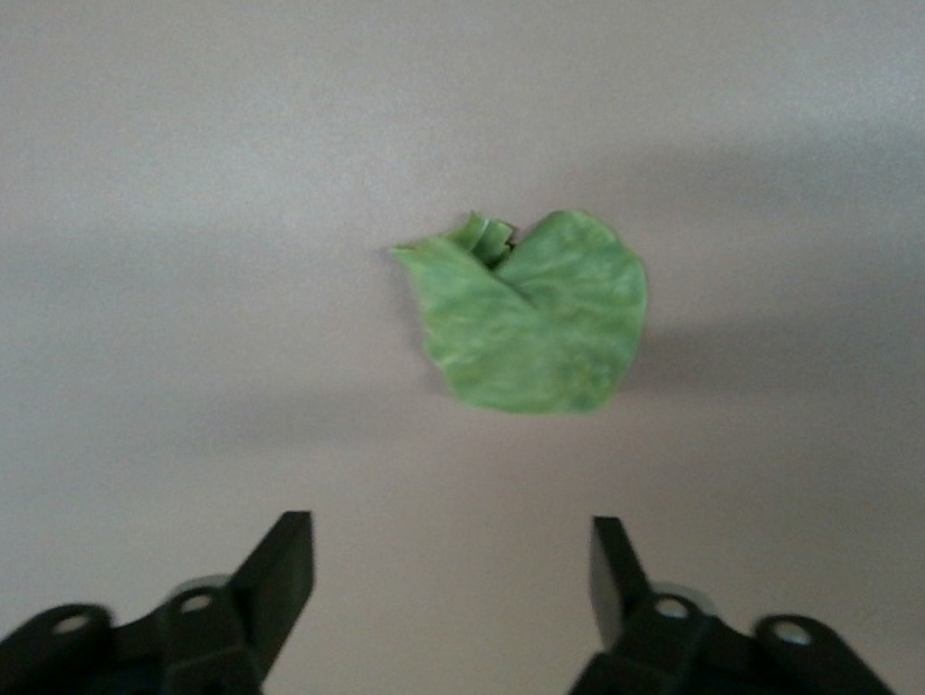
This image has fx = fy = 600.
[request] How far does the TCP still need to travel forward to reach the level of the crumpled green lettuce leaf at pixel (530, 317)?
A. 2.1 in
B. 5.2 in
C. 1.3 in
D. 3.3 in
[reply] B
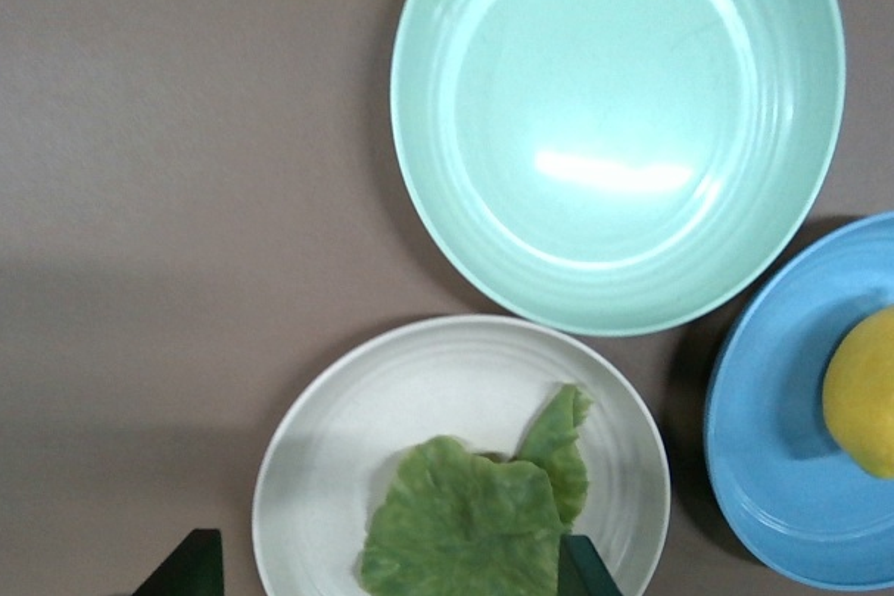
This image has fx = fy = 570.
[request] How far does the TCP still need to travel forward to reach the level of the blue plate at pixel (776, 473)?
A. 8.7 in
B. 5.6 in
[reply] B
